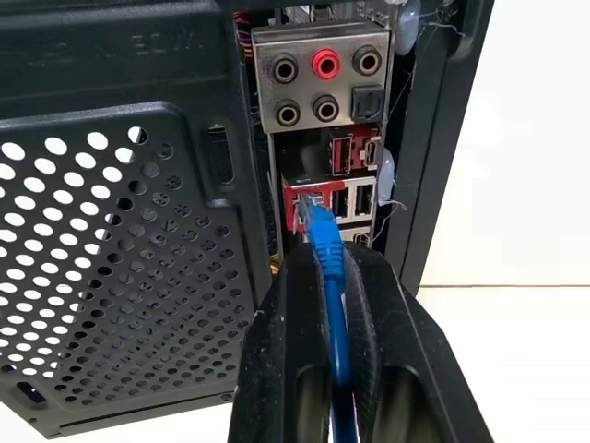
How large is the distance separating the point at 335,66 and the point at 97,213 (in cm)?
8.5

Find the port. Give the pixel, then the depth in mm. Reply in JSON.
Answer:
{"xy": [296, 211], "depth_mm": 132}

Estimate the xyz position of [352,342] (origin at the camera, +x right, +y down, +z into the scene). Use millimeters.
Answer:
(12, 24, 71)

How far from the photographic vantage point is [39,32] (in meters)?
0.08

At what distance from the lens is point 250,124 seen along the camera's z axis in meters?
0.11

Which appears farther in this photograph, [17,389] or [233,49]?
[17,389]

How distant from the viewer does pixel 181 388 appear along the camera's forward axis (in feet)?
0.60

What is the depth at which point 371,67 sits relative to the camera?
106 mm

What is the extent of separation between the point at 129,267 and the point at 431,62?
12.0 centimetres

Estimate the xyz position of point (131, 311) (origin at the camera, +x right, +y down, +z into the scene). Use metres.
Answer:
(-0.063, 0.035, 0.143)

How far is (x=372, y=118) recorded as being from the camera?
116 mm

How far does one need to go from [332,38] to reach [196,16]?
1.43 inches

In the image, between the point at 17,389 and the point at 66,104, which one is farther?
the point at 17,389

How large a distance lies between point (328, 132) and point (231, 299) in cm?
7.7

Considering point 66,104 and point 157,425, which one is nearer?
point 66,104

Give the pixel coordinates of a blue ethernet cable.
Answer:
[333, 304]

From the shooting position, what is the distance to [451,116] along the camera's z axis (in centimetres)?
12.1

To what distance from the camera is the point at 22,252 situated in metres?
0.12

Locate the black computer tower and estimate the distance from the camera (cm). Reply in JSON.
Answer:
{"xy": [121, 231], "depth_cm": 12.0}

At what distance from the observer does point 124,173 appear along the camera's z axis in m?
0.11
